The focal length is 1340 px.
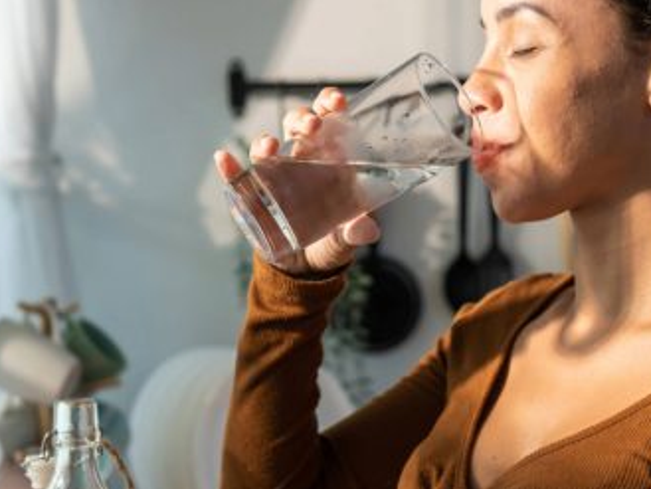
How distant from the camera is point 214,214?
3.80 metres

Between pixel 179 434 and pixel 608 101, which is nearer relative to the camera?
pixel 608 101

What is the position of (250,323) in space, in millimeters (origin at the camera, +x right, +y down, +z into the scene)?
(-71, 74, 1267)

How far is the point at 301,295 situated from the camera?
4.05 ft

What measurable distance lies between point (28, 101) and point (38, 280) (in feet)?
1.45

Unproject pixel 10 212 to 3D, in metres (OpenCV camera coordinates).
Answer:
(-0.77, -0.08, 3.30)

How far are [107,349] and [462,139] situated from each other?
202 cm

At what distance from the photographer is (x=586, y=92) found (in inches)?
43.4

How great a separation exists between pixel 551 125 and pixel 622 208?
11cm

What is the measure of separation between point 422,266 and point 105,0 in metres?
1.18

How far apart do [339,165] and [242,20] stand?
9.14 feet

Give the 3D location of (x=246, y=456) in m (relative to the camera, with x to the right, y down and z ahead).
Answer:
(-0.08, 0.21, 1.31)

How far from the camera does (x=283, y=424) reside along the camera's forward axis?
1290 millimetres

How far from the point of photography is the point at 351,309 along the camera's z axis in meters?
3.61

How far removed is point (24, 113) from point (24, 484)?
3.03 ft

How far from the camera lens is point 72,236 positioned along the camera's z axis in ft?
12.5

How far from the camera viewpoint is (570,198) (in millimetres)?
1148

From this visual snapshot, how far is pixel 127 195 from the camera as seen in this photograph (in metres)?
3.81

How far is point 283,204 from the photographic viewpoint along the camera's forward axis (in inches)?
43.8

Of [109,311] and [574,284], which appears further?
[109,311]

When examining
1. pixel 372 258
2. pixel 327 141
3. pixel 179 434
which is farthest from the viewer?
pixel 372 258

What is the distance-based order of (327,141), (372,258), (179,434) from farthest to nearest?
(372,258) > (179,434) > (327,141)
